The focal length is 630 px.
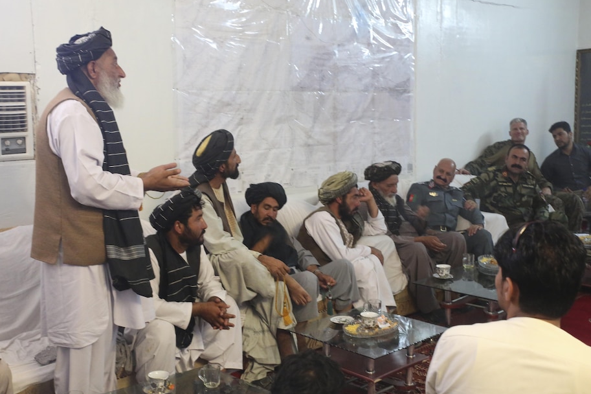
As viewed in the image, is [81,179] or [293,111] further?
[293,111]

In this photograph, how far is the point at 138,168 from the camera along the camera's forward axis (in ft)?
13.0

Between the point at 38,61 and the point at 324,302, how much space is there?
7.12 ft

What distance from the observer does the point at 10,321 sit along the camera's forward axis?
121 inches

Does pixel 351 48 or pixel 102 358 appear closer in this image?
pixel 102 358

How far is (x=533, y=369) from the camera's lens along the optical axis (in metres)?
1.25

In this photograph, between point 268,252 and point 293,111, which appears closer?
point 268,252

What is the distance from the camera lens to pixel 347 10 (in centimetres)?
521

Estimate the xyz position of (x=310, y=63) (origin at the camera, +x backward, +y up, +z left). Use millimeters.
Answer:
(-4944, 1049, -117)

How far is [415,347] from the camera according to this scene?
352 cm

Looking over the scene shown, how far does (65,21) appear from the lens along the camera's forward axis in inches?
140

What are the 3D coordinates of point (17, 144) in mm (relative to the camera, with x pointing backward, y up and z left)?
(-3372, 280, 1496)

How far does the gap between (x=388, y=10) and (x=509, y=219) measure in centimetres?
215

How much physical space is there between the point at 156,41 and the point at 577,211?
4423 mm

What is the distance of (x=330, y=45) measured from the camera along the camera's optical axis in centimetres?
508

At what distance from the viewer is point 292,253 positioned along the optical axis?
4.03m

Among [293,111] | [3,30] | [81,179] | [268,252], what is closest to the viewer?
[81,179]

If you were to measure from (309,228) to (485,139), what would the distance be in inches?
133

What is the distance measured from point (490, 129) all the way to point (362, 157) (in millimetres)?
2136

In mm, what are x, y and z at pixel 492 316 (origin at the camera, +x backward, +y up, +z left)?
(-3914, -743, -1224)

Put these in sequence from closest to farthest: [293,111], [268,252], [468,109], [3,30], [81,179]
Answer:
[81,179] < [3,30] < [268,252] < [293,111] < [468,109]

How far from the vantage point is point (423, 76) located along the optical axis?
235 inches

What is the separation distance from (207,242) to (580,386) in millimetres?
2545
